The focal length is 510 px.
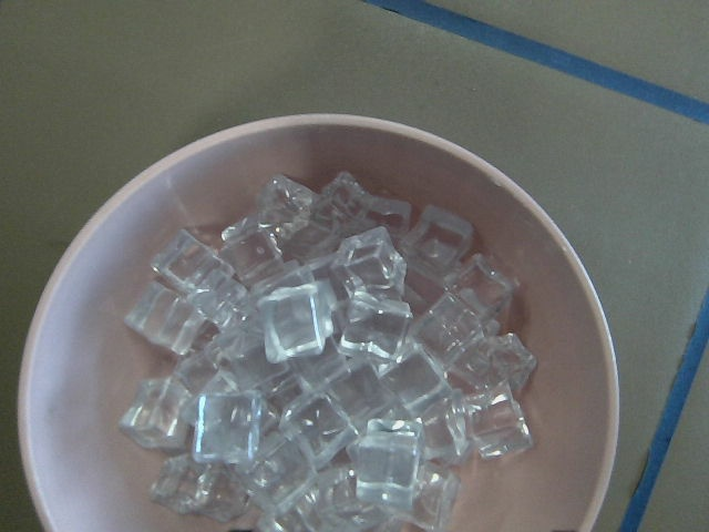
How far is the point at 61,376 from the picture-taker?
184mm

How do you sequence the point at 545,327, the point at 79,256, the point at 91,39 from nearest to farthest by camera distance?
the point at 79,256 → the point at 545,327 → the point at 91,39

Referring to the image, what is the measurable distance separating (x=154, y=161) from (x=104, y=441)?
0.443 feet

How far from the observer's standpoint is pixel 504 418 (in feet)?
0.720

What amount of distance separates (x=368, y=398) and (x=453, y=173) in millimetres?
97

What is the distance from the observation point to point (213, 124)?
260 mm

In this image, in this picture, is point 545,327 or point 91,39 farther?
point 91,39

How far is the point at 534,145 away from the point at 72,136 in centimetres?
23.6

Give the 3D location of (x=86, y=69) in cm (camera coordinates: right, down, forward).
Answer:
(-13.5, -9.8, 25.7)

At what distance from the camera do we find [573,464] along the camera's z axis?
0.191 m

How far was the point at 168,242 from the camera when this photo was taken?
0.212 metres

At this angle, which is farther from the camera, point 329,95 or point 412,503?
point 329,95

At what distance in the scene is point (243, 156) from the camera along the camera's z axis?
0.182m

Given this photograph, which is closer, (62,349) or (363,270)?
(62,349)

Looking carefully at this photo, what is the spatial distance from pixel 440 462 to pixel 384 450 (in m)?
0.028

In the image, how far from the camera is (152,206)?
0.597 ft

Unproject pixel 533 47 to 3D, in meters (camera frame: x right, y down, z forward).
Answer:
(0.091, -0.112, 0.263)

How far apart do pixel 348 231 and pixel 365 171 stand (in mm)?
27

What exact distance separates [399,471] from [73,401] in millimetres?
130

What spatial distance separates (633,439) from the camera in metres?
0.274

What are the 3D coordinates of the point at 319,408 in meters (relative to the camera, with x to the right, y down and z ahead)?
(-0.015, 0.059, 0.210)

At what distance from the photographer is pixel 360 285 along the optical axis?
0.211m

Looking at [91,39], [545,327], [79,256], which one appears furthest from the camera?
[91,39]
